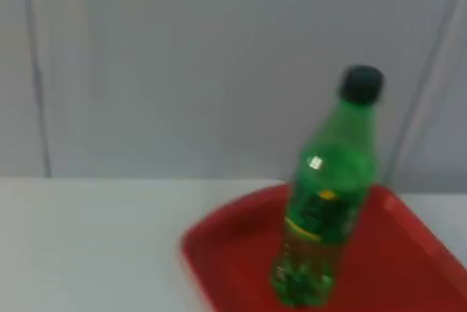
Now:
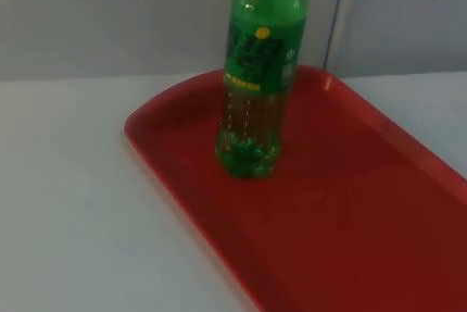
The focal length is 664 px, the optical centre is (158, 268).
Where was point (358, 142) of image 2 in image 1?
[416, 274]
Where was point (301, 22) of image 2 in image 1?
[367, 186]
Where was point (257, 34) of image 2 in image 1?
[321, 194]
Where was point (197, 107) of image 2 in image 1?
[254, 221]
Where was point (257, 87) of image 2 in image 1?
[318, 237]
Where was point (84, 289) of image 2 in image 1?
out of view
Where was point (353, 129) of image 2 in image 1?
[411, 258]
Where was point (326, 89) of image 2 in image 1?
[387, 209]
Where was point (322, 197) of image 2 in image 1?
out of view
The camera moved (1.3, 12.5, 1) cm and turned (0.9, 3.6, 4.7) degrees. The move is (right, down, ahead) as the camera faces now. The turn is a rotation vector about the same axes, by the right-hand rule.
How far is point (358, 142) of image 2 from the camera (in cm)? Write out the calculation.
Match in image 1: (416, 274)
Lens distortion: small
Without the rotation = (416, 274) rotated by (-0.9, -3.6, -4.7) degrees = (369, 265)
Disparity in y = 265 − 142 = 123 px
Pixels from centre = 265 − 268 = -3 px
Depth = (focal length × move down − pixels from centre × move ahead) / disparity = (664 × 12.5 − (-3) × 1) / 123 = (8300 − (-3)) / 123 = 8303 / 123 = 67.5 cm
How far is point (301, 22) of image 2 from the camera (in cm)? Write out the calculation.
Match in image 1: (367, 186)
Lens distortion: small
Without the rotation = (367, 186) rotated by (-0.9, -3.6, -4.7) degrees = (315, 183)
Disparity in y = 183 − 22 = 161 px
Pixels from centre = 183 − 268 = -85 px
Depth = (focal length × move down − pixels from centre × move ahead) / disparity = (664 × 12.5 − (-85) × 1) / 161 = (8300 − (-85)) / 161 = 8385 / 161 = 52.1 cm
